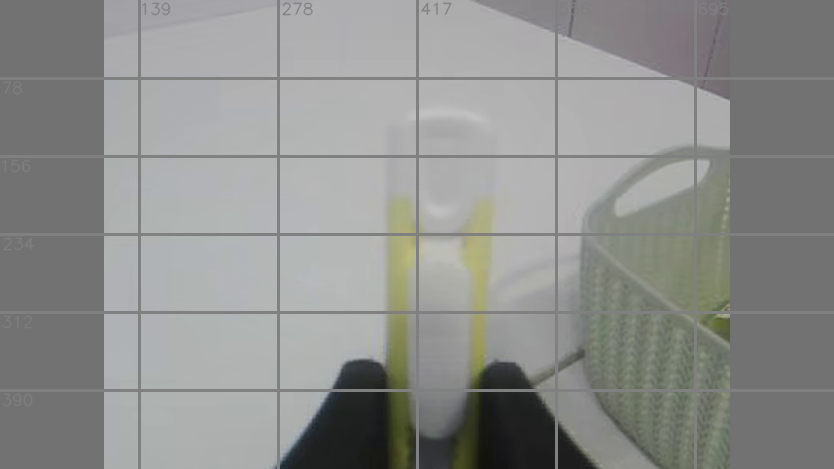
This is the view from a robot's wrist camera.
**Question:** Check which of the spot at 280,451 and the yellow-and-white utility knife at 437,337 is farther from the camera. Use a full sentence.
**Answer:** Between the spot at 280,451 and the yellow-and-white utility knife at 437,337, the object deeper in the scene is the spot at 280,451.

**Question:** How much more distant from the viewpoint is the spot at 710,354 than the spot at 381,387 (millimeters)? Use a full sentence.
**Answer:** How much farther the spot at 710,354 is than the spot at 381,387 from the camera: 158 mm.

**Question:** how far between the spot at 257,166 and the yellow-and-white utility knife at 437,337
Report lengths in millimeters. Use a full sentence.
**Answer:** The direct distance between the spot at 257,166 and the yellow-and-white utility knife at 437,337 works out to 468 mm.

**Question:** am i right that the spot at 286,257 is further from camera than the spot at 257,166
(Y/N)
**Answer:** N

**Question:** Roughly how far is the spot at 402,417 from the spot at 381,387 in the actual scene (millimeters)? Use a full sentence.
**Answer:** Measured in 3D, the distance from the spot at 402,417 to the spot at 381,387 is 5 mm.

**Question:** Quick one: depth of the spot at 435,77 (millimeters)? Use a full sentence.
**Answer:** Relative to the camera, the spot at 435,77 sits at a depth of 693 mm.

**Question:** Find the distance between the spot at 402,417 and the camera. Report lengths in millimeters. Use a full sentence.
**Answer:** The distance from the camera to the spot at 402,417 is 107 mm.

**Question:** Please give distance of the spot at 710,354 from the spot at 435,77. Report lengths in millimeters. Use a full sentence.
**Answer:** The segment joining the spot at 710,354 and the spot at 435,77 has a length of 472 mm.

